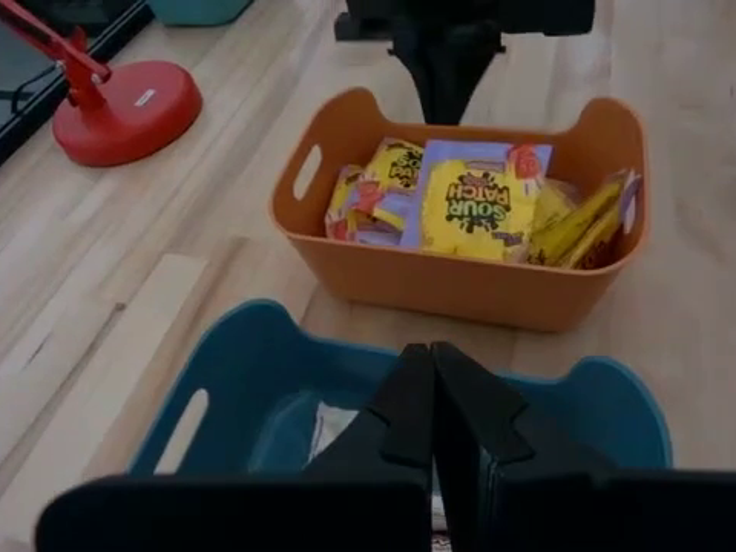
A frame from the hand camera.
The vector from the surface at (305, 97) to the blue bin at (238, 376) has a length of 13.1 inches.
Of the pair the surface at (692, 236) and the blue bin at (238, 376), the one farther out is the surface at (692, 236).
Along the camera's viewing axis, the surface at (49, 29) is 17.3 inches out.
